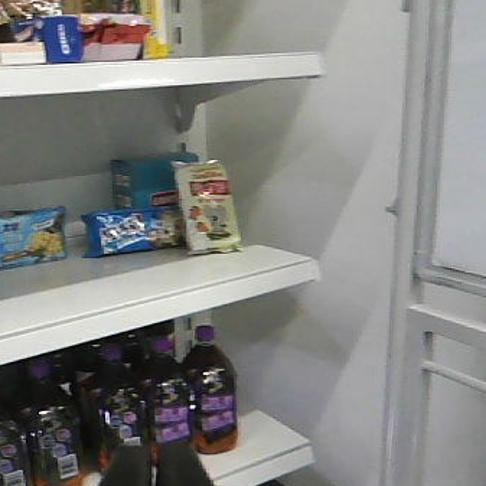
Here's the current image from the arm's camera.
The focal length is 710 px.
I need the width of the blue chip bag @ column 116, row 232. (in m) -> ~0.068 m
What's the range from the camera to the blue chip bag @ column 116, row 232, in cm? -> ~114.0 cm
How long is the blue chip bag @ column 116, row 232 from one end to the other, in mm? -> ~164 mm
